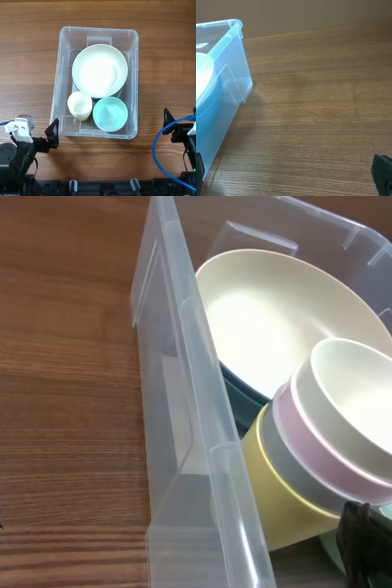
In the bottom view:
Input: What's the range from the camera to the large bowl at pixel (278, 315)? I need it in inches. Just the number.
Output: 15.1
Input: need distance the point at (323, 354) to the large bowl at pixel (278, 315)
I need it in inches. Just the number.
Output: 8.7
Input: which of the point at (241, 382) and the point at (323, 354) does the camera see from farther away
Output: point at (241, 382)
